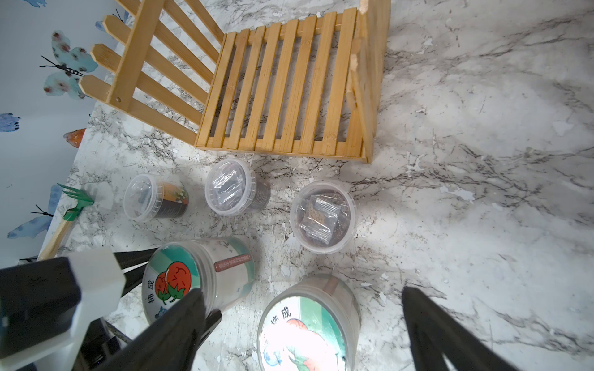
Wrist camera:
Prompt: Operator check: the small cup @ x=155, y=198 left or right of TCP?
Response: left

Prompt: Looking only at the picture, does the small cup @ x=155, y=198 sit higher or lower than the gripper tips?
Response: higher

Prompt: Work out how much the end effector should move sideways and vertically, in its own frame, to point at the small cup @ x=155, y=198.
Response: 21.2 cm left / 6.6 cm down

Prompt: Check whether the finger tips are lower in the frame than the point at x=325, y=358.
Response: no

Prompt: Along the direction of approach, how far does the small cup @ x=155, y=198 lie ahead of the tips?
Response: about 20.0 cm

